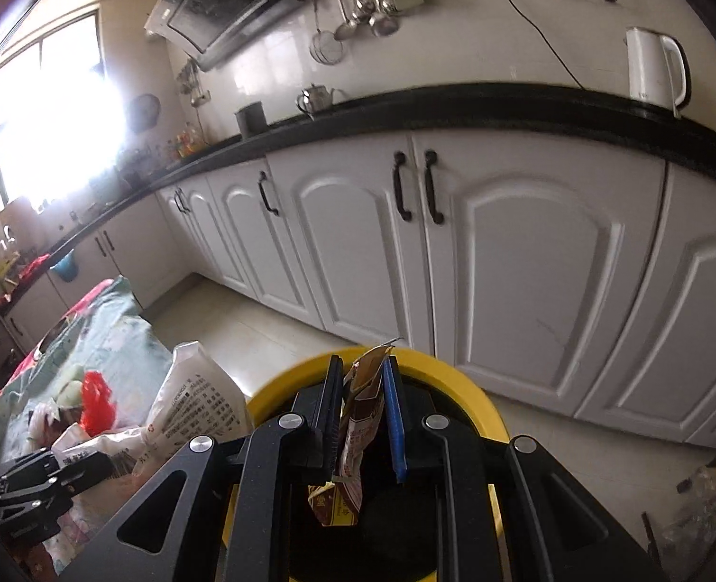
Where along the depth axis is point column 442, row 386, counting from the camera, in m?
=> 0.263 metres
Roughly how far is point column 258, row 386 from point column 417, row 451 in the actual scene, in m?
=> 1.022 metres
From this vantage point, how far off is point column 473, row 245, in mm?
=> 457 millimetres
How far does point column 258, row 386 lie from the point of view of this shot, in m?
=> 0.970 metres
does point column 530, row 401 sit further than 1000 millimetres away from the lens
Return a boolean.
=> false
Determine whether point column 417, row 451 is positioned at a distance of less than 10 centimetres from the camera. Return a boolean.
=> true
